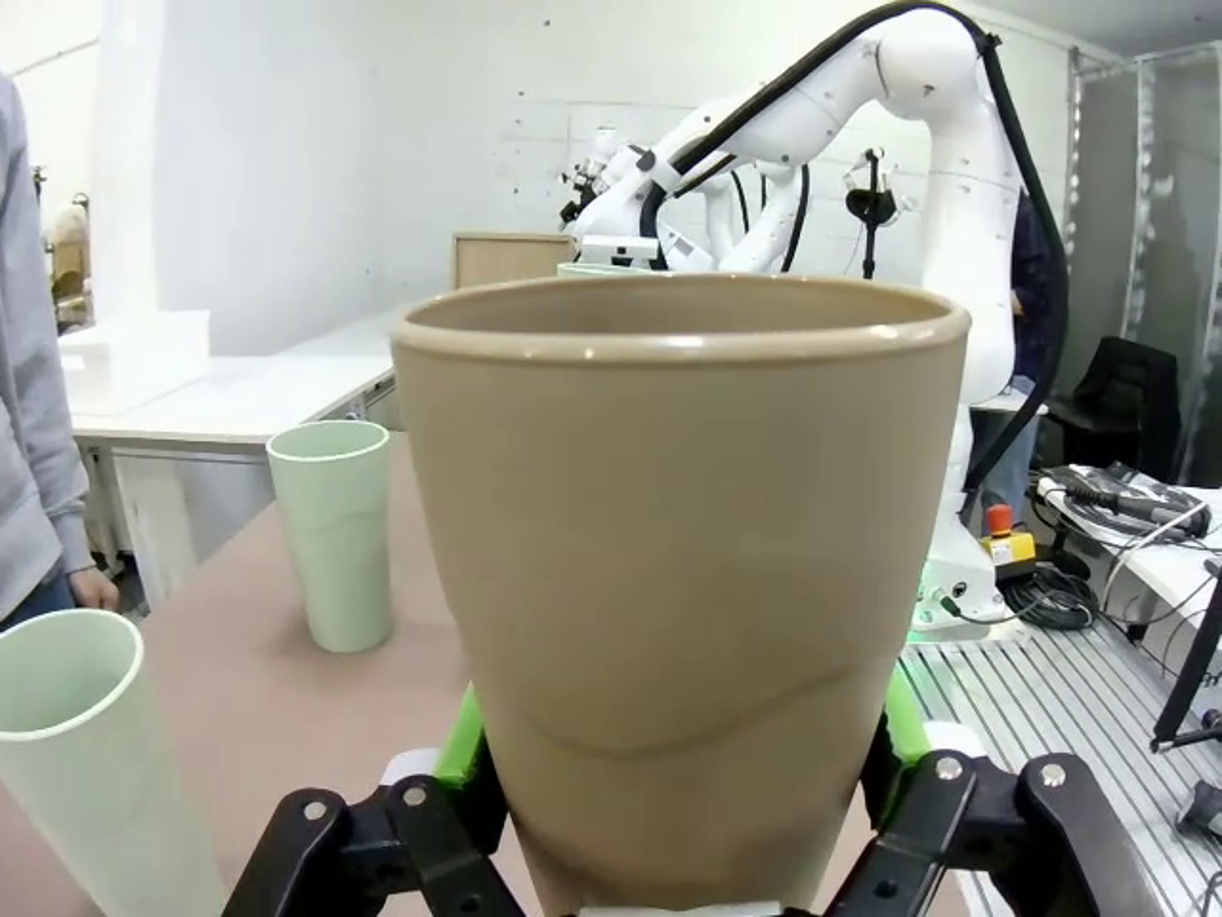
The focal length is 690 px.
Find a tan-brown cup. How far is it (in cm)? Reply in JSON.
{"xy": [680, 472], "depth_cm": 6.2}
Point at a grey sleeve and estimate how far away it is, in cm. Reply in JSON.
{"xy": [27, 314], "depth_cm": 54.0}
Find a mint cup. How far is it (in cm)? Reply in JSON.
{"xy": [329, 463], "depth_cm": 42.3}
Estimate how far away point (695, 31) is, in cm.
294.3
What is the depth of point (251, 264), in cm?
204.3
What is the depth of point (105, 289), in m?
1.56
